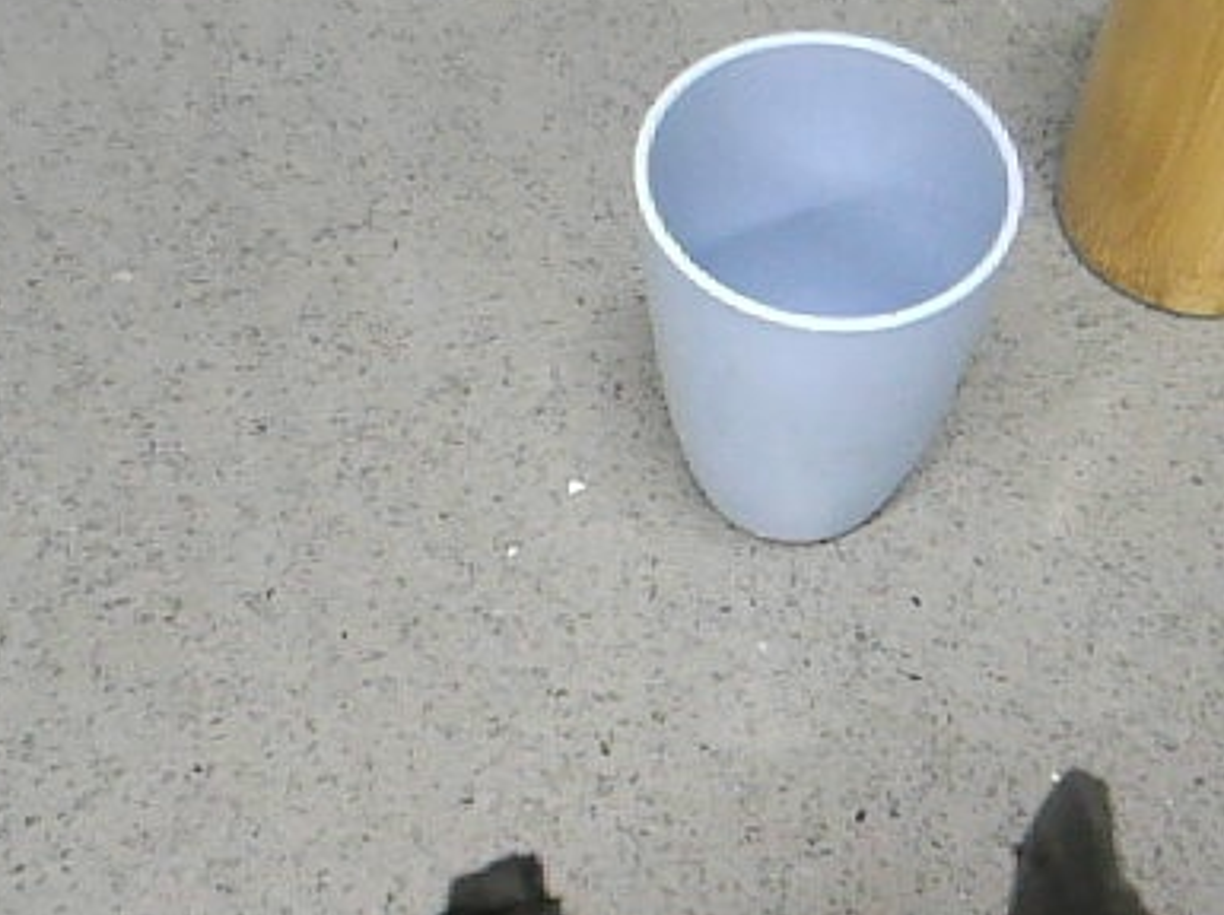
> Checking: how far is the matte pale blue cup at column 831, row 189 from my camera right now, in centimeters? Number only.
36.3
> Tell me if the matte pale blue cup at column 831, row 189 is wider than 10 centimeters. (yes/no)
No.
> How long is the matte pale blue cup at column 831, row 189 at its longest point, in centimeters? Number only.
11.7
